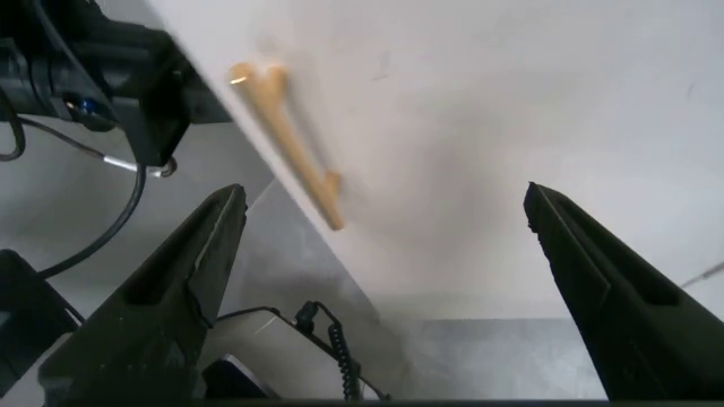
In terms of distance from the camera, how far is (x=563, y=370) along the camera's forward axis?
691mm

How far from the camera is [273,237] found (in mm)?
983

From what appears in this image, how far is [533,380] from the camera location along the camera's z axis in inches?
27.61

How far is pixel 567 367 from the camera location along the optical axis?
27.17 inches

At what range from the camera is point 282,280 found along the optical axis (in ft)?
3.04

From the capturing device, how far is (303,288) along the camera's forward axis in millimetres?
904

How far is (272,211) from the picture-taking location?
101.6cm

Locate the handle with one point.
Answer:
(296,143)

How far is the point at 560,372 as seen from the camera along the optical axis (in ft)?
2.27
